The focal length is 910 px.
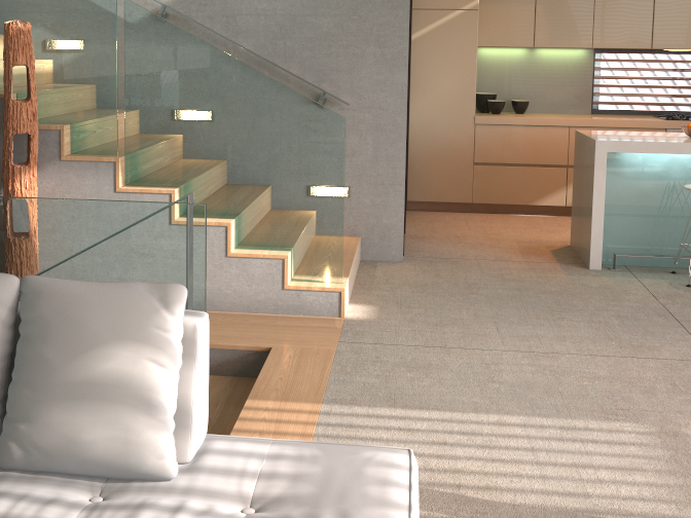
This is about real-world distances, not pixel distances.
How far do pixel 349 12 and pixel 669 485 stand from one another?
389 centimetres

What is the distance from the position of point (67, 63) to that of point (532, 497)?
3.44m

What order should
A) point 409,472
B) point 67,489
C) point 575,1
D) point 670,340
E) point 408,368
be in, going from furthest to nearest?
point 575,1
point 670,340
point 408,368
point 409,472
point 67,489

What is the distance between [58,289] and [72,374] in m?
0.23

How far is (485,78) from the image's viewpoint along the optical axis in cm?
876

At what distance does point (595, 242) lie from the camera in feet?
20.9

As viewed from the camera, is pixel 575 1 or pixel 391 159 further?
pixel 575 1

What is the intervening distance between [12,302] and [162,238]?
25.9 inches

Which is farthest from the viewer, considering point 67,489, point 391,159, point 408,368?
point 391,159

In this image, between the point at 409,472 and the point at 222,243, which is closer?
the point at 409,472

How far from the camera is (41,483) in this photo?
2361mm

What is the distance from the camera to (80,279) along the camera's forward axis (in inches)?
121

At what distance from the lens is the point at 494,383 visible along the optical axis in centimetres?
424

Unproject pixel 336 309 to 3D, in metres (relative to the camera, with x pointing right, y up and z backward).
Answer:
(-0.05, -0.28, -5.15)

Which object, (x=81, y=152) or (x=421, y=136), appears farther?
(x=421, y=136)

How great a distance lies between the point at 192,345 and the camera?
252cm

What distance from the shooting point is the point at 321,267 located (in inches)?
204

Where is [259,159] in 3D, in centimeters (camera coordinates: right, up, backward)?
(-48, 56, -508)

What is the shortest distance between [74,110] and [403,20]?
7.70 ft

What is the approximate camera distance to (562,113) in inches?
346

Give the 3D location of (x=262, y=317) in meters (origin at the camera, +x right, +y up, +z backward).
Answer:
(-0.46, -0.32, -5.13)

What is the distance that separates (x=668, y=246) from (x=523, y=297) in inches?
58.2

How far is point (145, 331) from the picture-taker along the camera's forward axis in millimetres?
2371
